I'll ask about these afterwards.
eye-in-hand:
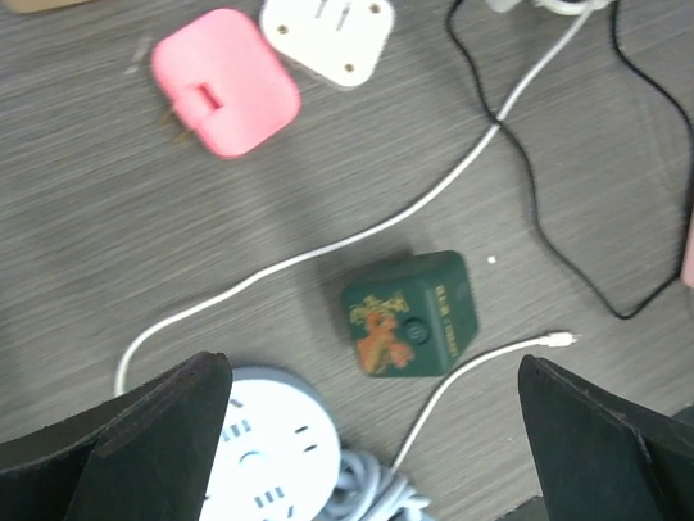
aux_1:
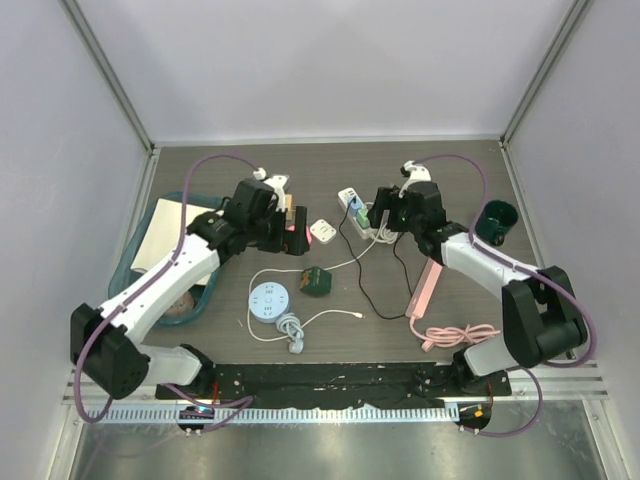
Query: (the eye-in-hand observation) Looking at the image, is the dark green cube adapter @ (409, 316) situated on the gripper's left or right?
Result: right
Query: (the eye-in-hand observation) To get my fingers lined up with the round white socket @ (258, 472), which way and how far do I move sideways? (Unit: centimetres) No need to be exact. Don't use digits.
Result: seven centimetres left
